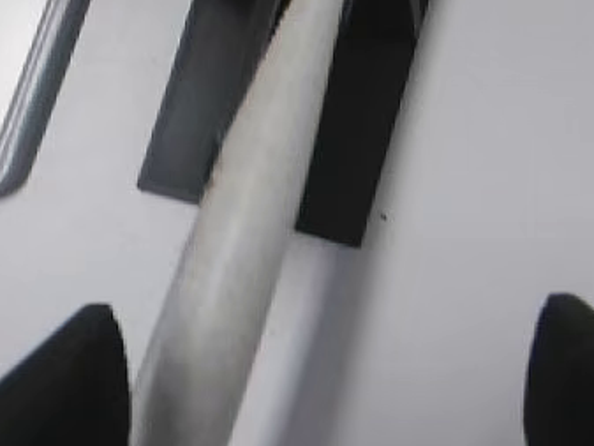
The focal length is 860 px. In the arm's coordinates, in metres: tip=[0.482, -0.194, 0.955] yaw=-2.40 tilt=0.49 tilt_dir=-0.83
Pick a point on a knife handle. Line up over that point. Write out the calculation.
Knife handle: at (224, 330)
Spot straight below the gripper: (325, 297)
Gap right in the picture ≈ -0.019 m
Gap up in the picture ≈ 0.003 m
Picture right, in the arm's axes = (cos(yaw), sin(yaw)) = (cos(-2.40), sin(-2.40)) = (-0.737, -0.675)
Picture up, in the arm's axes = (-sin(yaw), cos(yaw)) = (0.675, -0.737)
Move = gap right × picture right + gap up × picture up = -0.019 × (-0.737, -0.675) + 0.003 × (0.675, -0.737) = (0.016, 0.011) m
New position = tip + move = (0.482, -0.194) + (0.016, 0.011) = (0.498, -0.183) m
Length of the move = √(0.016² + 0.011²) = 0.019 m
Already lined up (within 0.02 m)? 0.019 < 0.02, so yes
